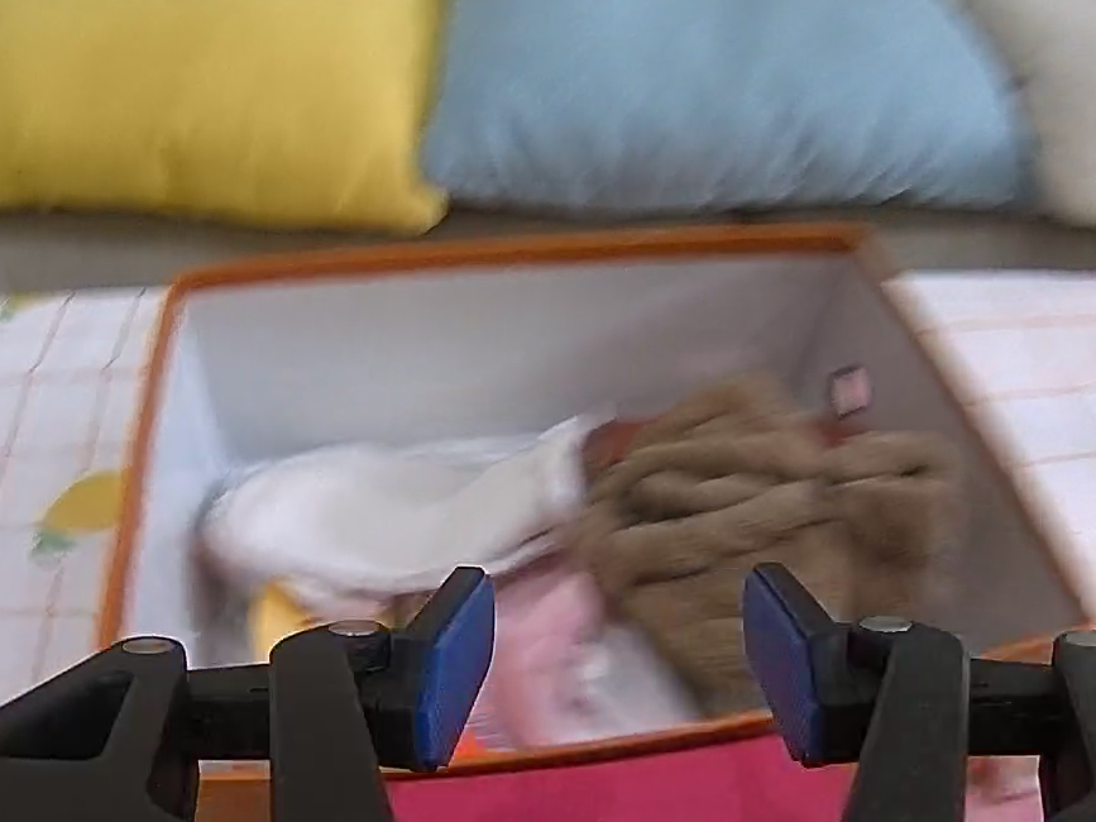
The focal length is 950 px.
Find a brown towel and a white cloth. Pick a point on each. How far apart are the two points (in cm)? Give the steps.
Brown towel: at (726, 486), depth ≈ 30.5 cm
White cloth: at (353, 525), depth ≈ 34.1 cm
Difference across the image ≈ 13.6 cm
Depth difference = 34.1 − 30.5 = 3.6 cm
Distance = √(difference across the image² + depth difference²) = √(13.6² + 3.6²) = 14.1 cm
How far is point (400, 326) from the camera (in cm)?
37.9
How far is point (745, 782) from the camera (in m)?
0.213
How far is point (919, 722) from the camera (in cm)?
8.1
